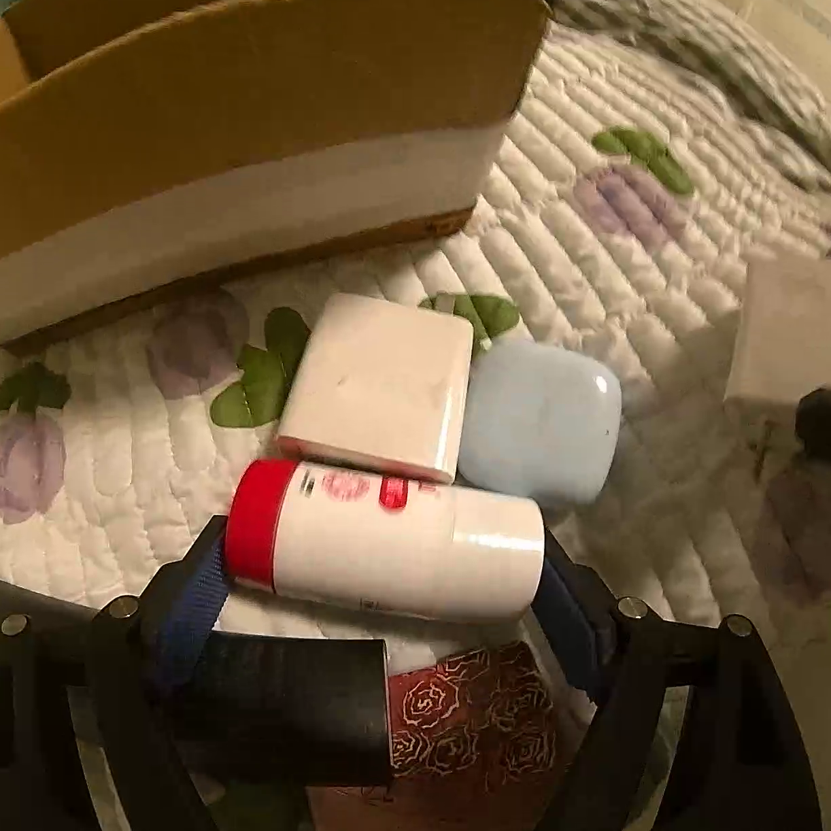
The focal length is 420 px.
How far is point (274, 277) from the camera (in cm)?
14.7
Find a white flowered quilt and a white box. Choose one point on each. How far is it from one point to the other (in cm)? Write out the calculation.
White flowered quilt: at (668, 151), depth ≈ 12.5 cm
White box: at (377, 396), depth ≈ 11.1 cm
Difference across the image ≈ 17.3 cm
Depth difference = 12.5 - 11.1 = 1.4 cm
Total distance = sqrt(difference across the image^2 + depth difference^2) = sqrt(17.3^2 + 1.4^2) = 17.4 cm
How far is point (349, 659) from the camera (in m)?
0.085
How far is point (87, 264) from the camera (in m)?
0.097
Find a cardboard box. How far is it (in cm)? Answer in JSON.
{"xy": [170, 114], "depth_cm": 6.3}
